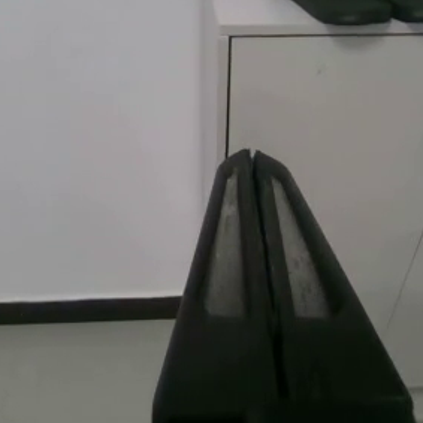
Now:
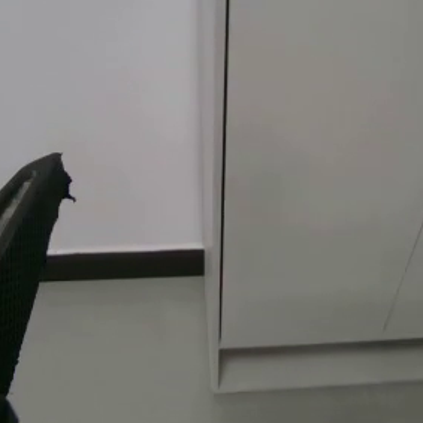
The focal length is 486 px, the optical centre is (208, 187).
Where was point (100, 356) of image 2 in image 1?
[111, 393]
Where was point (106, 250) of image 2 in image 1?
[116, 294]
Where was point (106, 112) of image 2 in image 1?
[118, 182]
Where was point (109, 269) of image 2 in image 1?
[118, 311]
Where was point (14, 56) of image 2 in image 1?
[36, 137]
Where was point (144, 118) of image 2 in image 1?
[151, 187]
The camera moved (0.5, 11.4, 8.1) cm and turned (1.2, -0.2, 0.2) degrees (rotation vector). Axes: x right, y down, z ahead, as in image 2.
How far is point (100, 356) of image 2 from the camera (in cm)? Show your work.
Match in image 1: (111, 393)
Lens distortion: small
Corrected for the turn = (111, 393) rotated by (-1.2, 0.2, -0.2) degrees = (113, 405)
Disparity in y = 405 − 356 = 49 px
Pixels from centre = 405 − 187 = 218 px
Depth = (focal length × move down − pixels from centre × move ahead) / disparity = (486 × 11.4 − 218 × 8.1) / 49 = (5540.4 − 1765.8) / 49 = 3774.6 / 49 = 77.0 cm
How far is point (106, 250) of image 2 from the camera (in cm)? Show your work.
Match in image 1: (116, 294)
Lens distortion: small
Corrected for the turn = (116, 294) rotated by (-1.2, 0.2, -0.2) degrees = (118, 305)
Disparity in y = 305 − 250 = 55 px
Pixels from centre = 305 − 187 = 118 px
Depth = (focal length × move down − pixels from centre × move ahead) / disparity = (486 × 11.4 − 118 × 8.1) / 55 = (5540.4 − 955.8) / 55 = 4584.6 / 55 = 83.4 cm
